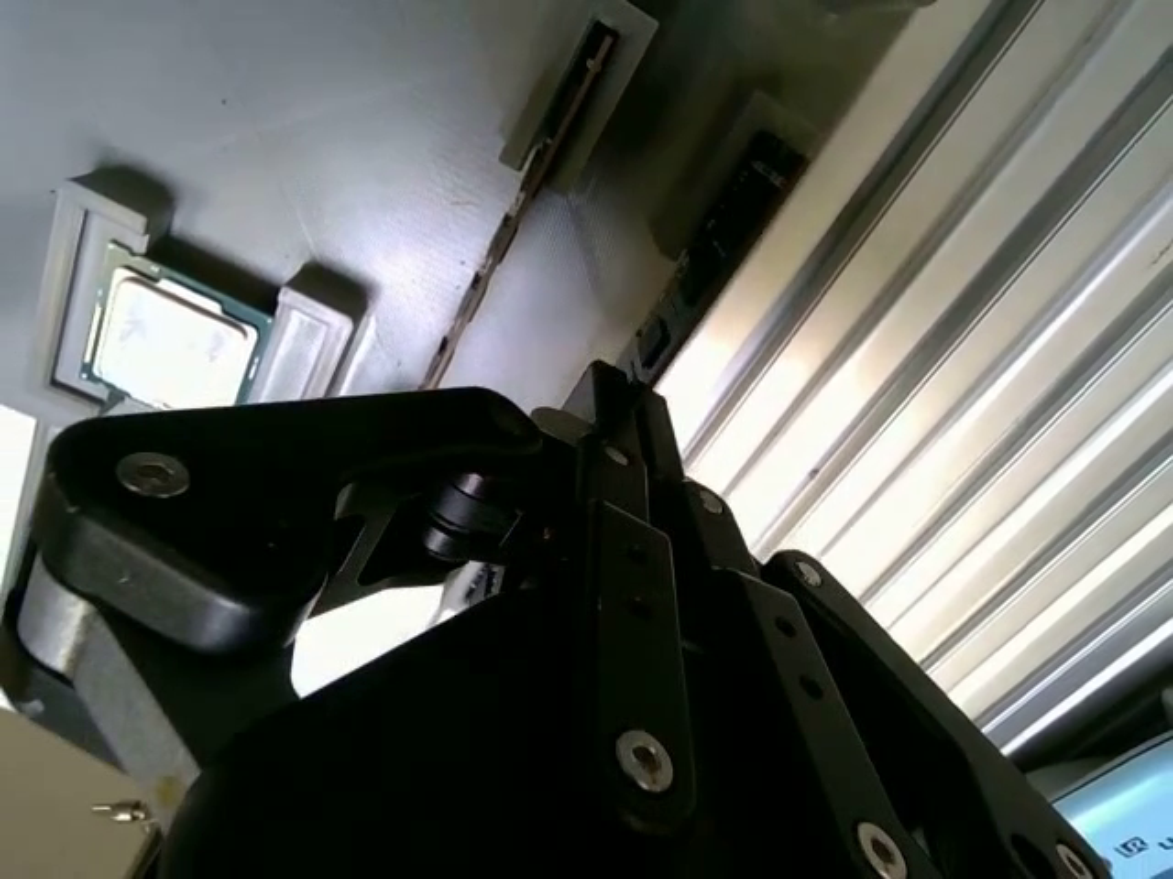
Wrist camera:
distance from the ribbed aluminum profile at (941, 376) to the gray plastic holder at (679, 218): 8.5cm
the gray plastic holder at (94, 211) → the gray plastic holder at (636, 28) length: 12.0cm
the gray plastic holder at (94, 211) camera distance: 15.4cm
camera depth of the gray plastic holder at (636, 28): 12.6cm
